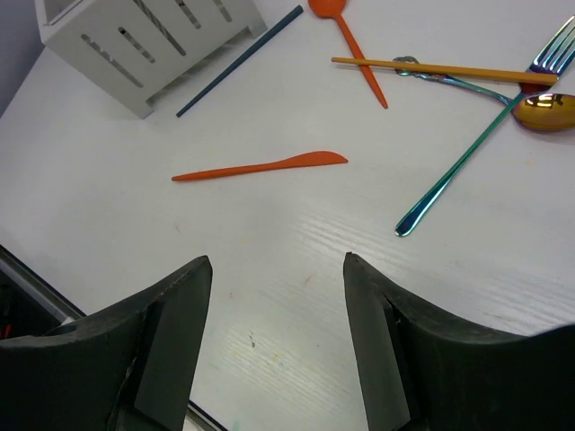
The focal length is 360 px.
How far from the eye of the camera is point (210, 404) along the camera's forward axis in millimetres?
294

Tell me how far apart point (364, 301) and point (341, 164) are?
22.1 cm

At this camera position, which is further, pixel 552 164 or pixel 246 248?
pixel 246 248

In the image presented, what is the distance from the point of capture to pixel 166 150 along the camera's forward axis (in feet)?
1.322

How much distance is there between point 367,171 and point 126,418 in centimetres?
26.8

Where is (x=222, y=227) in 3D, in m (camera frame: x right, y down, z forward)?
(-0.065, 0.009, 0.343)

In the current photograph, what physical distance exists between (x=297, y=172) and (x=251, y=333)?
0.149 meters

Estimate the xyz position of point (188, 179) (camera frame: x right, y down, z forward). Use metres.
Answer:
(-0.107, -0.041, 0.375)

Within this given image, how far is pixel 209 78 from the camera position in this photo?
41.2 centimetres

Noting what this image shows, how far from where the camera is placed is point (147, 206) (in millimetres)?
387

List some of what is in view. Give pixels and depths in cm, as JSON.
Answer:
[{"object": "orange knife", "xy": [261, 165], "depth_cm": 34.6}, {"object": "teal fork", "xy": [463, 157], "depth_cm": 27.8}, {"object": "orange spoon", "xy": [350, 40], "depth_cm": 35.0}, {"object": "white caddy", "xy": [145, 40], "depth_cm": 35.8}, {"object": "dark stick", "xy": [241, 61], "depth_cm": 40.0}, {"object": "gold spoon", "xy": [544, 111], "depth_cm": 25.6}]

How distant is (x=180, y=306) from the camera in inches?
4.19

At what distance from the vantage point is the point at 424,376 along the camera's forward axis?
0.204 ft

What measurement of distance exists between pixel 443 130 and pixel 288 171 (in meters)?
0.138

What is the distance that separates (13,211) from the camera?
474 millimetres

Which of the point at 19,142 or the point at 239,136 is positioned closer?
the point at 239,136

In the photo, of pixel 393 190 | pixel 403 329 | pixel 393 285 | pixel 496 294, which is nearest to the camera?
pixel 403 329

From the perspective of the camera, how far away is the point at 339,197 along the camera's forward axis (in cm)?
30.9
